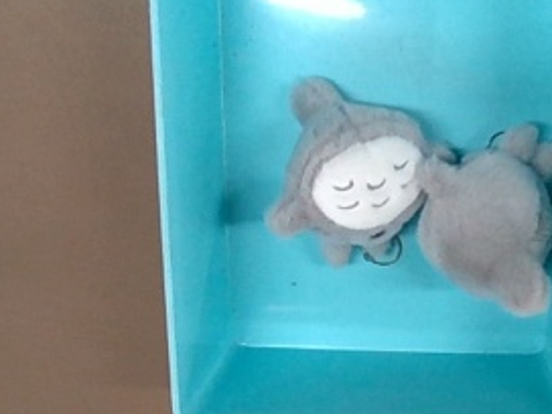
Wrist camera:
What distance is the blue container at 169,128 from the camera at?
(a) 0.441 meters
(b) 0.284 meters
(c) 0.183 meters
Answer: (a) 0.441 meters
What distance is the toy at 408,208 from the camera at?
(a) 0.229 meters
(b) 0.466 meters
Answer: (b) 0.466 meters
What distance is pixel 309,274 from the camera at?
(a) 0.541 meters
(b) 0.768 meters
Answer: (a) 0.541 meters
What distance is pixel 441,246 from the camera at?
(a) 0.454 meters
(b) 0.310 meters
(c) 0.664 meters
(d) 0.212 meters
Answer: (a) 0.454 meters
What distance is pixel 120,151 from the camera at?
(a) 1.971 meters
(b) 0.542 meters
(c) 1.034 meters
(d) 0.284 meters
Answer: (b) 0.542 meters
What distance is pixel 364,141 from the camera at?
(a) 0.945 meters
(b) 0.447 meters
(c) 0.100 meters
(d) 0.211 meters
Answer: (b) 0.447 meters
